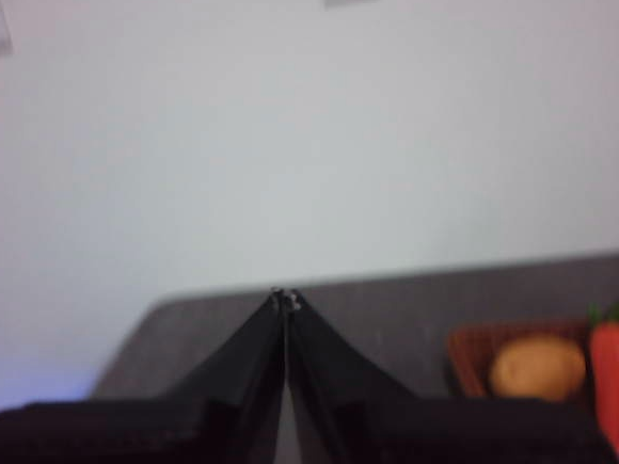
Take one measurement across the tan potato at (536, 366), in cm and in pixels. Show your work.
Real size ≈ 8.3 cm
Endpoints: (493, 362), (584, 371)
Size in pixels = √((584 - 493)² + (371 - 362)²) = 91 px
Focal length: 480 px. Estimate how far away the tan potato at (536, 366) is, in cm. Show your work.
Depth = focal length · real size / size in pixels = 480 · 8.3 / 91 = 43.8 cm
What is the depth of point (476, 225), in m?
0.79
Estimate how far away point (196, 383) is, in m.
0.08
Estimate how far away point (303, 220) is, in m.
0.79
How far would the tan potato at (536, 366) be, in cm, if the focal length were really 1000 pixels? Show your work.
Depth = focal length · real size / size in pixels = 1000 · 8.3 / 91 = 91.2 cm
